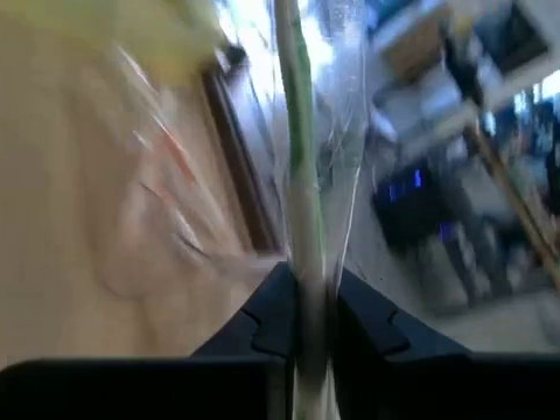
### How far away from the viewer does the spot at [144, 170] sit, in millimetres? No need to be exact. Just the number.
311

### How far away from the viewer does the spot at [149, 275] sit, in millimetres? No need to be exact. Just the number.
284

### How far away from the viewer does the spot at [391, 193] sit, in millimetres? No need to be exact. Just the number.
2804

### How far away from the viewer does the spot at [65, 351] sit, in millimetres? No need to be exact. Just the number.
222

